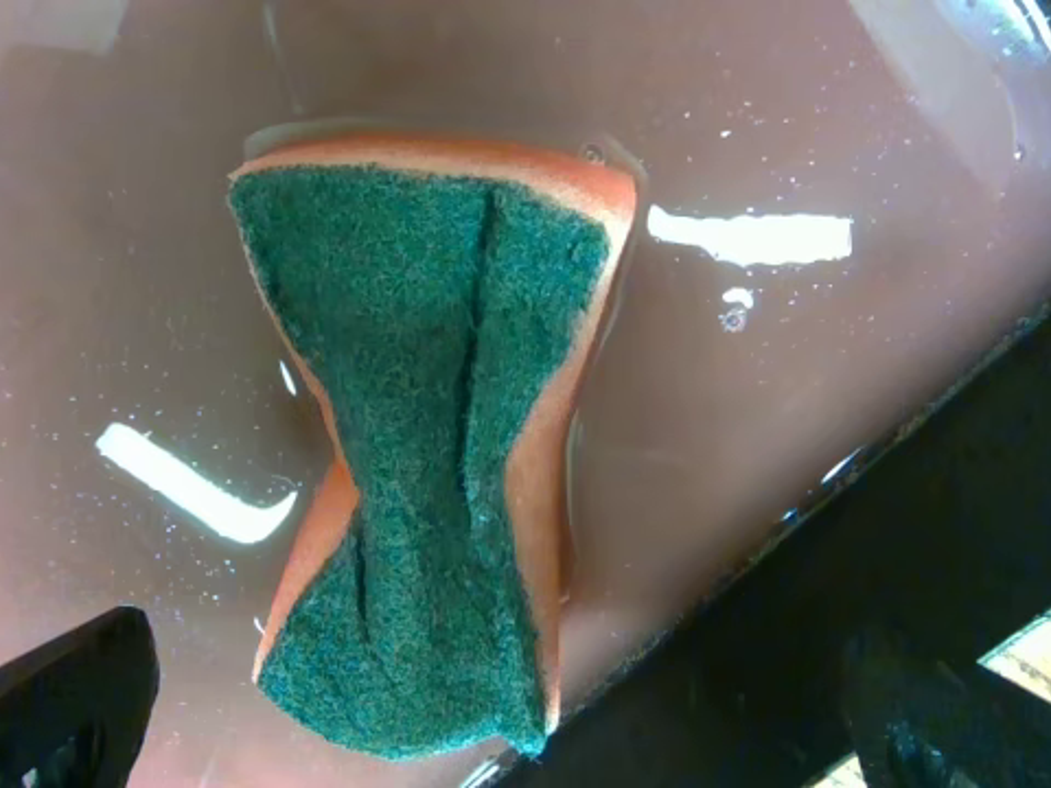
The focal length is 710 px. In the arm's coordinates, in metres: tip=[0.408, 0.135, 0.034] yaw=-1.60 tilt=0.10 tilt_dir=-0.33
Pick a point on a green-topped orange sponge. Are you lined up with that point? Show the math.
Green-topped orange sponge: pixel (423, 441)
Spot straight below the gripper: (494, 595)
Gap right in the picture ≈ -0.010 m
Gap up in the picture ≈ 0.025 m
Picture right, in the arm's axes = (cos(yaw), sin(yaw)) = (cos(-1.60), sin(-1.60)) = (-0.029, -1.000)
Picture up, in the arm's axes = (-sin(yaw), cos(yaw)) = (1.000, -0.029)
Move = gap right · picture right + gap up · picture up = -0.010 · (-0.029, -1.000) + 0.025 · (1.000, -0.029) = (0.025, 0.009) m
Target = tip + move = (0.408, 0.135) + (0.025, 0.009) = (0.433, 0.144) m
Length of the move = √(0.025² + 0.009²) = 0.027 m
Lined up (within 0.02 m)? 0.027 ≥ 0.02, so no
